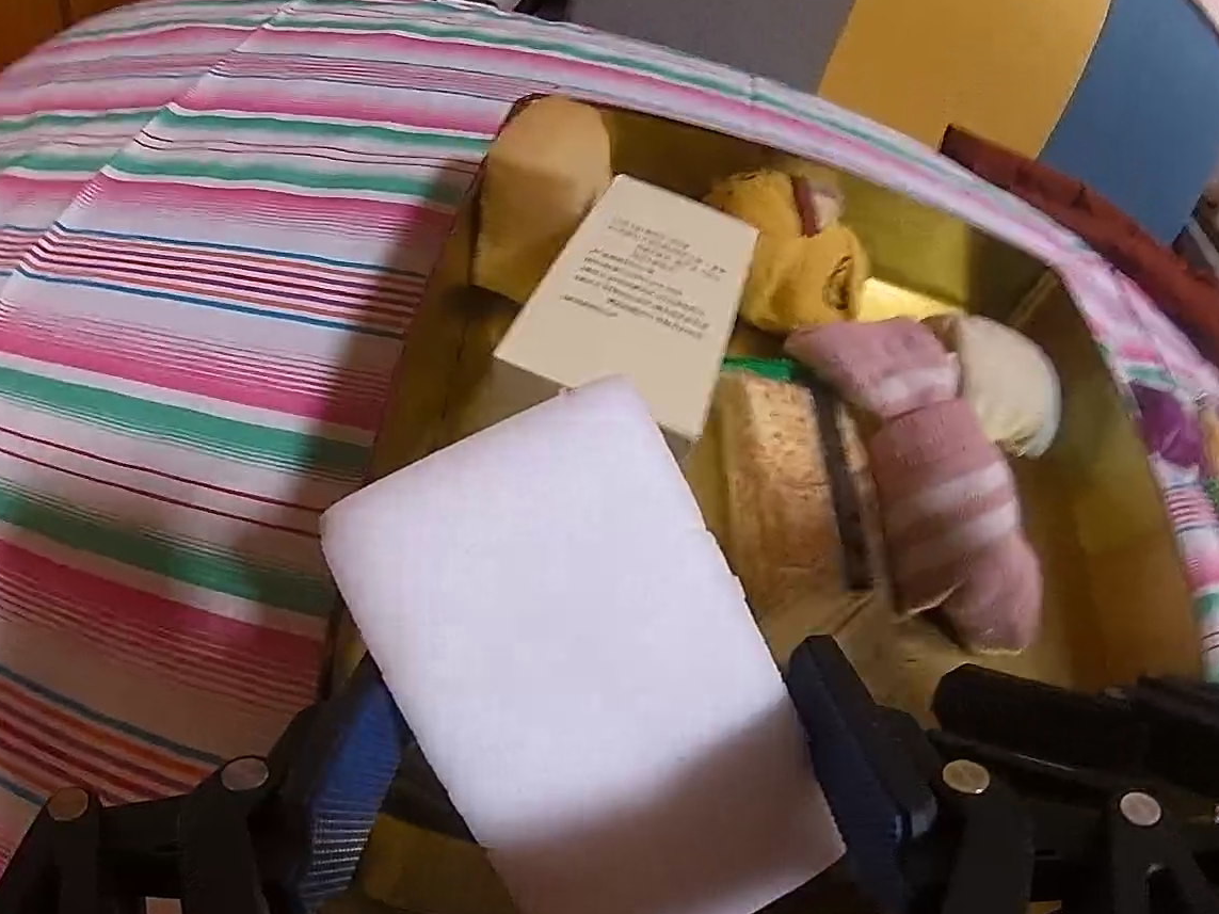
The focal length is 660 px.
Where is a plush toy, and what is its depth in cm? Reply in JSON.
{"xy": [795, 245], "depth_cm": 22.2}
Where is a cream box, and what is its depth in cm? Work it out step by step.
Location: (635, 299)
Edges: (531, 291), (724, 356)
Apparent size = √((724 − 531)² + (356 − 291)²) = 204 px
Real size ≈ 5.1 cm
Distance = focal length × real size ÷ apparent size = 660 × 5.1 ÷ 204 = 16.5 cm
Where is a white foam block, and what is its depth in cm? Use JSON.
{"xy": [587, 661], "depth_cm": 9.6}
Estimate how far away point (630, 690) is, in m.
0.096
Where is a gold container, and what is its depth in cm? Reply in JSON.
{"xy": [1141, 512], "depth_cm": 20.0}
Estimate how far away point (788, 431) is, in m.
0.197
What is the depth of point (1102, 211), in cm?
50.0
